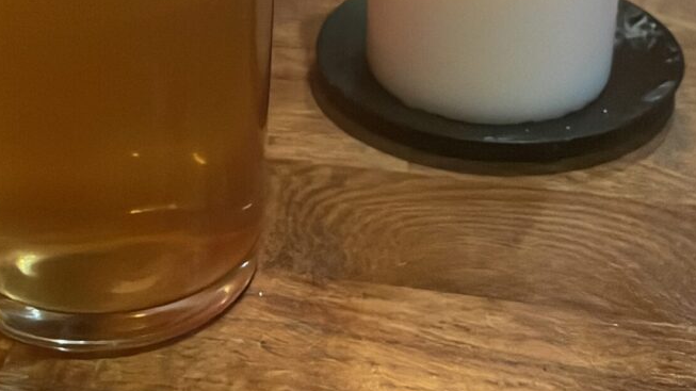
### Measure the straight-line distance from the round slate coaster at pixel (503, 143) to the point at (30, 127). [mm]
131

### what depth is the round slate coaster at
[mm]
459

### Is it more than 200 mm from the camera to the point at (491, 96)? (Y/N)
Y

